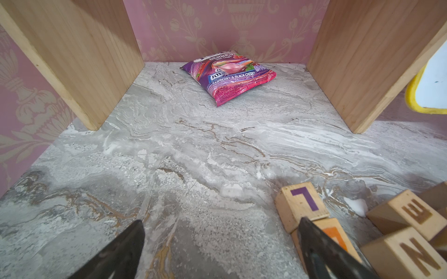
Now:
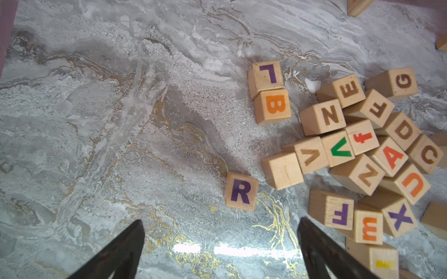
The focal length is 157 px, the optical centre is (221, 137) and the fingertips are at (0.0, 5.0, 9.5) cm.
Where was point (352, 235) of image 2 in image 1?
out of view
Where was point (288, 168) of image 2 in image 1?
out of view
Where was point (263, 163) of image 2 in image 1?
out of view
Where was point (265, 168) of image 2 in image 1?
out of view
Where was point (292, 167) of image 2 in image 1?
out of view
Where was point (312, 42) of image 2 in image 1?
[332, 158]
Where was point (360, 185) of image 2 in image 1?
out of view
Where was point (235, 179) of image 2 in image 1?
out of view
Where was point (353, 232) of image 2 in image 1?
out of view
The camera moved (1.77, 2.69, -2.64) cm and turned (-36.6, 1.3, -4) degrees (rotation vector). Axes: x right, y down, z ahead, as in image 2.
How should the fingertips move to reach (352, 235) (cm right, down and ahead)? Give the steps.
Same point in image 1: out of view, so can't triangulate
Depth by eye ~ 15.8 cm
Right of the camera ~ 13.2 cm
Down from the camera ~ 9.3 cm
From the fingertips = (right, down, depth) - fingertips = (13.2, 9.3, 15.8) - (0.0, 5.0, 9.5) = (13.2, 4.3, 6.3) cm
Would closing now pinch that exact spot? no
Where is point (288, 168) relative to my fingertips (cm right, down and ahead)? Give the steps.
Same point in image 1: out of view, so can't triangulate
Depth by eye ~ 15.9 cm
Right of the camera ~ 6.8 cm
Down from the camera ~ 2.9 cm
From the fingertips = (right, down, depth) - fingertips = (6.8, 2.9, 15.9) - (0.0, 5.0, 9.5) = (6.8, -2.1, 6.4) cm
Would closing now pinch that exact spot? no
